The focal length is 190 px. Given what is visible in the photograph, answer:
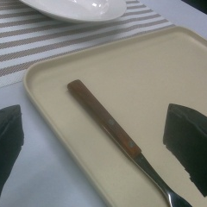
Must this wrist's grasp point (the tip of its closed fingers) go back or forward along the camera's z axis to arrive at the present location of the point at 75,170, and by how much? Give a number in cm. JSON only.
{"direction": "forward", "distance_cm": 4.3}

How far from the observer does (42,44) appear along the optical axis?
0.25 meters

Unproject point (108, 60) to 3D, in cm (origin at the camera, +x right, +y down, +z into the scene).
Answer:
(0.6, -6.0, 26.7)

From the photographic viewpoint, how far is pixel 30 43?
0.783 feet

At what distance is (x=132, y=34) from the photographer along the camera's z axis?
34.9 centimetres

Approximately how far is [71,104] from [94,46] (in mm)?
125

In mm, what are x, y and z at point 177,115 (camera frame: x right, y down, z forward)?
(33, 6, 91)

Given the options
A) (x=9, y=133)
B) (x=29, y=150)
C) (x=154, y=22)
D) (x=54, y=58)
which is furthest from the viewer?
(x=154, y=22)

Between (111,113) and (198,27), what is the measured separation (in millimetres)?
402

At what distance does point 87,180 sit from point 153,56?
0.23m

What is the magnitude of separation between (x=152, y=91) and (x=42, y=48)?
15.6cm

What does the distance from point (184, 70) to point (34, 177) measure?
0.920ft

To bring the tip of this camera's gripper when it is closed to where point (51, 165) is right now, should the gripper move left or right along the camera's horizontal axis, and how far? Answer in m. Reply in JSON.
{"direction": "left", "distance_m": 0.036}

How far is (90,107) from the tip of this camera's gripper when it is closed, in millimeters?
80

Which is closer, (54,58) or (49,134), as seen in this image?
(49,134)

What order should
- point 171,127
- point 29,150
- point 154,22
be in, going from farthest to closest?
point 154,22 → point 29,150 → point 171,127

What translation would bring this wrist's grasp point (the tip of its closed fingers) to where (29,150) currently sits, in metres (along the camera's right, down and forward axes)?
(-0.055, 0.032, 0.038)

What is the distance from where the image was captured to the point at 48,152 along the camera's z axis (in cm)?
15.6

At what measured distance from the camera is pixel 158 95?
255mm

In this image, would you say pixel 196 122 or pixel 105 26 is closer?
pixel 196 122

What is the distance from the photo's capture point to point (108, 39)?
310 millimetres

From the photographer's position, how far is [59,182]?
0.14 m

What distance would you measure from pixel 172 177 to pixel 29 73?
0.567ft

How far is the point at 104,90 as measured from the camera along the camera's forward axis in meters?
0.23

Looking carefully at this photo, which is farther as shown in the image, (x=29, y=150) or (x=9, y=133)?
(x=29, y=150)

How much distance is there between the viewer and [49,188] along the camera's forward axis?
0.455 feet

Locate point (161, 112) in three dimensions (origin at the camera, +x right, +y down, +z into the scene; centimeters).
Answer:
(6.8, 1.1, 23.6)
